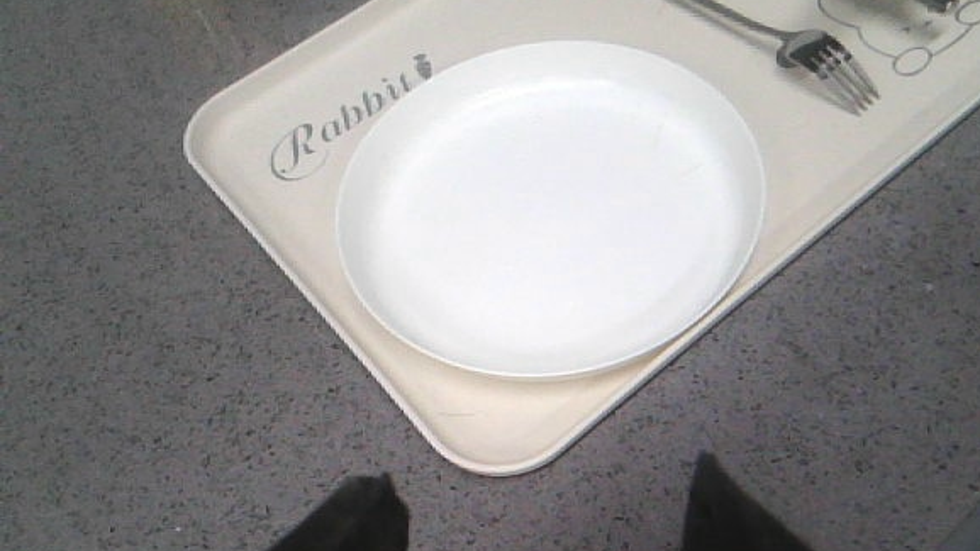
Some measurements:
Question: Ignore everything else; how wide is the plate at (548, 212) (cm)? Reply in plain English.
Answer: Maybe 18.3 cm.

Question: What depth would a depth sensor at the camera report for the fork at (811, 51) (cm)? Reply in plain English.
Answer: Close to 40.0 cm.

